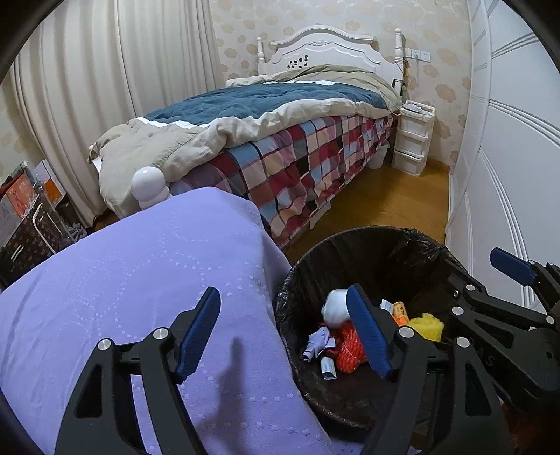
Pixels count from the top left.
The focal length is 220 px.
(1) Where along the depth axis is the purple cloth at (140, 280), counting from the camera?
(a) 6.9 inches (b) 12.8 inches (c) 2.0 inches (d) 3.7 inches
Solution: a
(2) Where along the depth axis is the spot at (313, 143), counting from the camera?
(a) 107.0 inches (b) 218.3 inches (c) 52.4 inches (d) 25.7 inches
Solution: d
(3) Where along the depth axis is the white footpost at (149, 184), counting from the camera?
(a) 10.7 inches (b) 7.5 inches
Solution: a
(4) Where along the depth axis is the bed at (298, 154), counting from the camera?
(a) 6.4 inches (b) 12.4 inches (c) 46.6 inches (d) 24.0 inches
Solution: d
